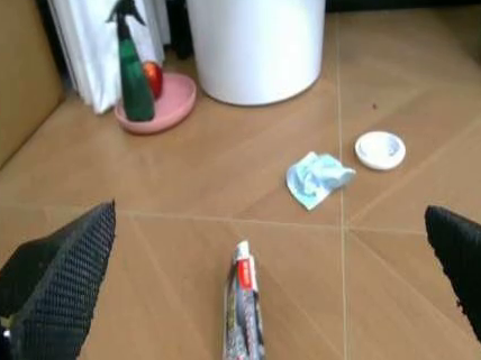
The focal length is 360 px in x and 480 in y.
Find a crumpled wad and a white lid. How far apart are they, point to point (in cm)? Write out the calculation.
Crumpled wad: pixel (317, 177), depth ≈ 68.7 cm
White lid: pixel (378, 148), depth ≈ 72.6 cm
Difference in the image plane ≈ 14.0 cm
Depth difference = 72.6 - 68.7 = 3.9 cm
Total distance = √(difference in the image plane² + depth difference²) = √(14.0² + 3.9²) = 14.5 cm
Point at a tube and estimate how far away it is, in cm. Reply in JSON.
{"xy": [245, 344], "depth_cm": 46.5}
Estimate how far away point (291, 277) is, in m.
0.574
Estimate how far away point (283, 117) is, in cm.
86.5
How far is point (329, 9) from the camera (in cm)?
125.0
